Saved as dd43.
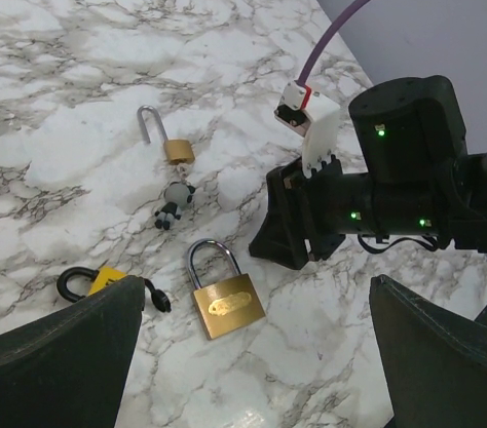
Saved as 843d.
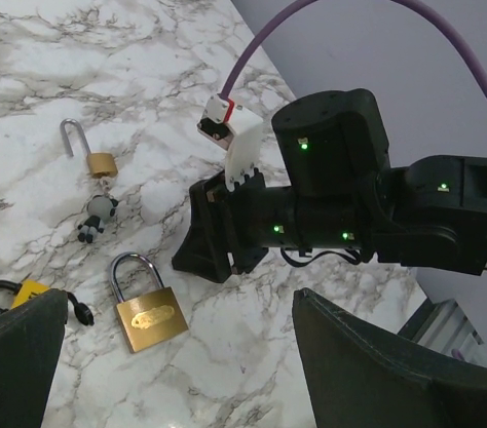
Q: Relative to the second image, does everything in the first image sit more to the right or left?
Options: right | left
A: right
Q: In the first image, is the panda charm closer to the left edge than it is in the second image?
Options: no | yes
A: no
